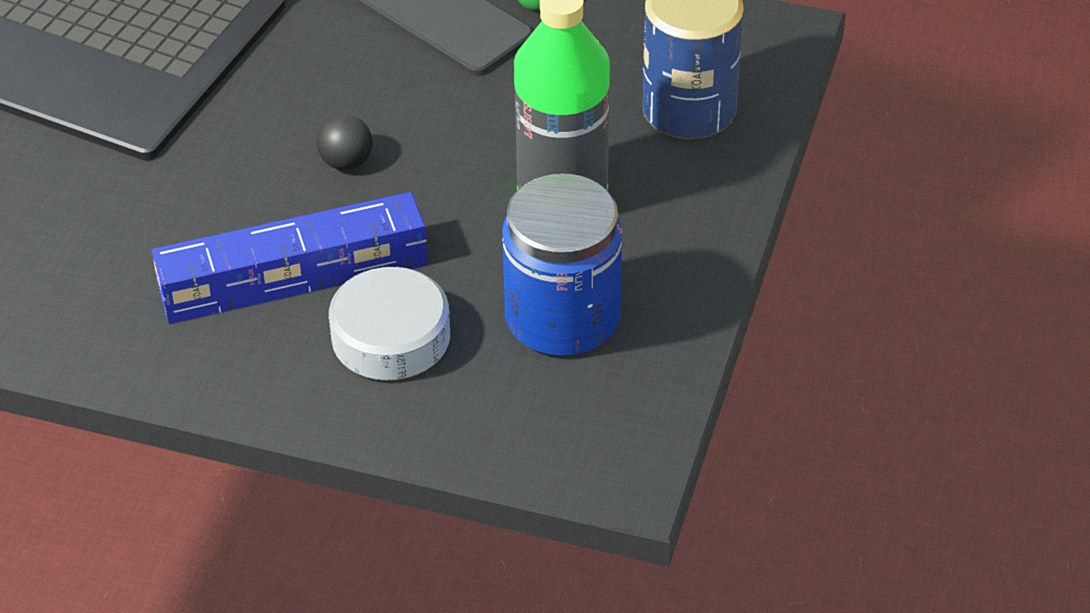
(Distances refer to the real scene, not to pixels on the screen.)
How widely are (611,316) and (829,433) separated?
1232 millimetres

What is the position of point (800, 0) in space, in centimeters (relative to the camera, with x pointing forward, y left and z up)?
(345.3, -36.6, 43.8)

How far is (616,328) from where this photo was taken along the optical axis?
1735mm

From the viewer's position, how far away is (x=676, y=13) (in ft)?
5.946

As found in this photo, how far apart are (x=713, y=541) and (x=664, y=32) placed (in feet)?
3.622

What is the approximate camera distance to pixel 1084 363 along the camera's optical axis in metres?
2.978

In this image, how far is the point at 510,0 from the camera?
6.543 ft

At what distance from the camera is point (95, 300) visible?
176.7 cm

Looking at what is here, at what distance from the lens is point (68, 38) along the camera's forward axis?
1.947 m

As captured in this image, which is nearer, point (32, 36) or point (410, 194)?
point (410, 194)

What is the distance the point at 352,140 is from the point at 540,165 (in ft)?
0.507

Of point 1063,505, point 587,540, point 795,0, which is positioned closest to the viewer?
point 587,540

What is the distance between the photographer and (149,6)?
6.473 feet

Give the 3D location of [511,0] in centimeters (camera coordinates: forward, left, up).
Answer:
(199.4, 2.8, 25.3)

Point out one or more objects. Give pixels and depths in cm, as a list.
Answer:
- ball [344,141]: 182.7 cm
- jar [562,264]: 165.7 cm

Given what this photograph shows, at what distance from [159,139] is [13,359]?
233mm

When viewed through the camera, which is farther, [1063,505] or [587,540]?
[1063,505]

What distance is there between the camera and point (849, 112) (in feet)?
10.797
